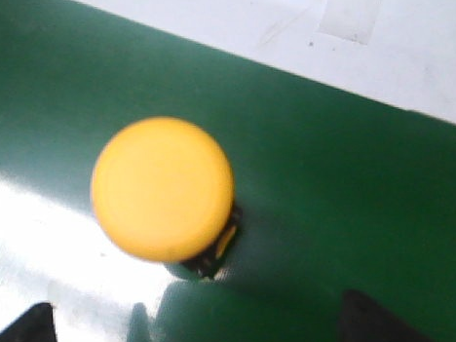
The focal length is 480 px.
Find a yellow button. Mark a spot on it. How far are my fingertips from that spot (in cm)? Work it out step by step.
Where the fingertips would meet: at (201, 333), depth: about 11.7 cm
Yellow button: at (163, 189), depth: about 10.8 cm
Ahead = object depth - fingertip depth = 10.8 - 11.7 = -0.9 cm
Right of the fingertips: about -0.9 cm
Down from the fingertips: about -3.5 cm
Straight-line distance = sqrt(ahead^2 + right^2 + down^2) = sqrt((-0.9)^2 + (-0.9)^2 + (-3.5)^2) = 3.7 cm
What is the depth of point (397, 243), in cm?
19.0
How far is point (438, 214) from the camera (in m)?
0.191
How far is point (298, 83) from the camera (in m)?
0.203
